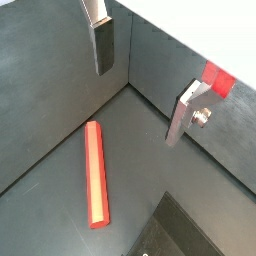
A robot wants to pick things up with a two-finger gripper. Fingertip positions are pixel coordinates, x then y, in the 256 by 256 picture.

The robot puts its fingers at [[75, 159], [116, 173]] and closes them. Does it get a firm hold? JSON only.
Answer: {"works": true}

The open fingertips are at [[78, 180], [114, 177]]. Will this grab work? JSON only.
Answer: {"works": true}

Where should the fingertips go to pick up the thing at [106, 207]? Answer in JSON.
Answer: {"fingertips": [[81, 175], [110, 168]]}

